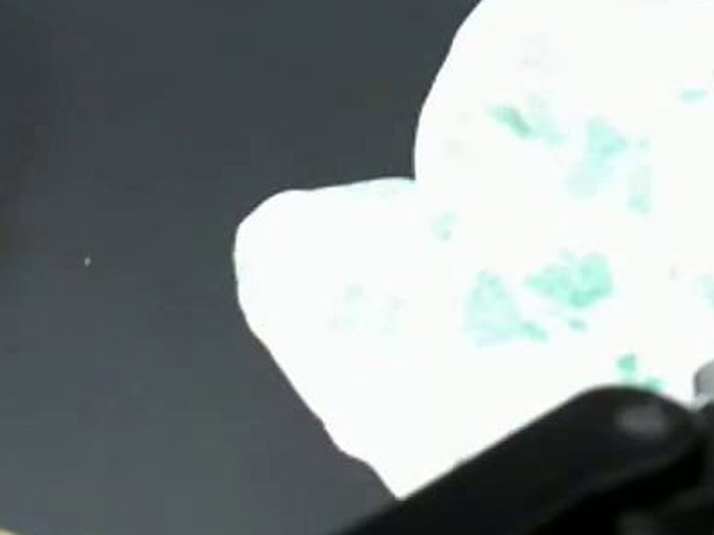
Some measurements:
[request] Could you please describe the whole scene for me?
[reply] A very bright white item with scattered green patches, which looks like a piece of cloth, lies on a plain dark grey surface. A blurry black part, probably the gripper's, reaches in from the lower right corner.
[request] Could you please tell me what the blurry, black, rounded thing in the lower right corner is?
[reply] It appears to be part of the gripper holding the camera.
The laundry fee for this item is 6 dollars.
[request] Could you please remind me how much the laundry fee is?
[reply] 6 dollars.
[request] What is the distance between the camera and the point at x=76, y=373?
[reply] The scene depth at the point at x=76, y=373 is 53.9 centimeters.
[request] Give me the depth of the bunched towel near x=599, y=200.
[reply] The range from the camera to the bunched towel near x=599, y=200 is 18.4 centimeters.
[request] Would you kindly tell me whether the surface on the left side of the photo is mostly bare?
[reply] Yes, it is mostly bare.
